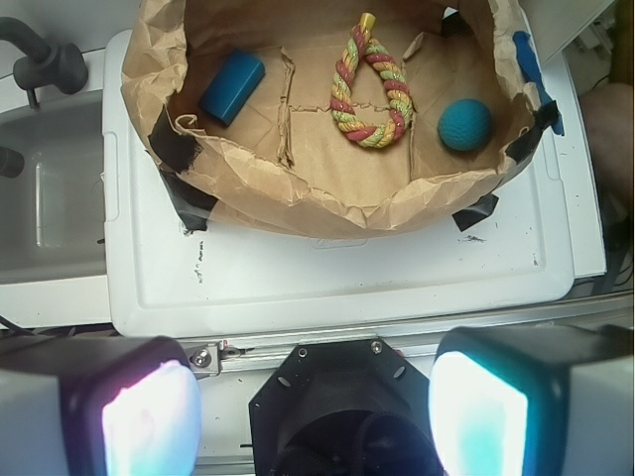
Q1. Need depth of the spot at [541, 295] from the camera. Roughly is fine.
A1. Roughly 27 cm.

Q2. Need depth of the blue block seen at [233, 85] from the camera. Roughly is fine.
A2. Roughly 28 cm.

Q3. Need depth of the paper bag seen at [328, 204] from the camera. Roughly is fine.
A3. Roughly 16 cm.

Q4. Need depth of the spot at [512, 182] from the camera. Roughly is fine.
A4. Roughly 28 cm.

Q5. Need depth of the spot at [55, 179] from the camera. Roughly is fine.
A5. Roughly 31 cm.

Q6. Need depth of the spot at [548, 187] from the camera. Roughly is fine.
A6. Roughly 28 cm.

